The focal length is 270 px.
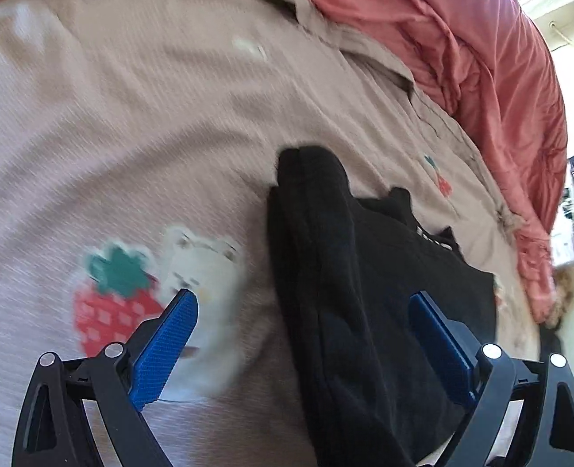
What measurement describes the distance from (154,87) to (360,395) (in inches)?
7.69

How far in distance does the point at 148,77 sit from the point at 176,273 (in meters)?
0.119

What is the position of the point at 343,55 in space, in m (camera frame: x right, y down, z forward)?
(0.072, -0.233, 0.297)

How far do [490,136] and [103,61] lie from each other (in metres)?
0.683

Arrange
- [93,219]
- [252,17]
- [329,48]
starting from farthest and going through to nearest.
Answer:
[329,48], [252,17], [93,219]

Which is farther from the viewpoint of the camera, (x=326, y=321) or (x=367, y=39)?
(x=367, y=39)

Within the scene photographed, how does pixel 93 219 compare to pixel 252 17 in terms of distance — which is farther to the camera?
pixel 252 17

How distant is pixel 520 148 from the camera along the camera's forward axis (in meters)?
0.572

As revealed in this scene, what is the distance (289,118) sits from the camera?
0.626 ft

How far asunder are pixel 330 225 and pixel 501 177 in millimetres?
683

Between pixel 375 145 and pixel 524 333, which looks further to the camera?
pixel 524 333

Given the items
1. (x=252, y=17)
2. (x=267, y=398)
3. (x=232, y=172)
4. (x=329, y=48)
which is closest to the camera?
(x=267, y=398)

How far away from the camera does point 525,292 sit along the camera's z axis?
734 mm

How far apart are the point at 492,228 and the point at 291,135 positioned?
602mm

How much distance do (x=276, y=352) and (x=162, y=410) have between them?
0.071m

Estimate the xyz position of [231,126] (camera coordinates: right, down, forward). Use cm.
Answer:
(-3.6, -6.7, 16.0)

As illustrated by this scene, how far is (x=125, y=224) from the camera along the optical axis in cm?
11.5

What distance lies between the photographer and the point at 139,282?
0.370 ft

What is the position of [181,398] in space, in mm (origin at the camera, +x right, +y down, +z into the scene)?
(-51, 78, 105)

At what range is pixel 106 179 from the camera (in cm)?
10.9

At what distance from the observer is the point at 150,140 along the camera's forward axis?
12.5cm

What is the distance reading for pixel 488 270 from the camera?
0.414 m

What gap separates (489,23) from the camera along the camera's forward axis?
27.9 cm
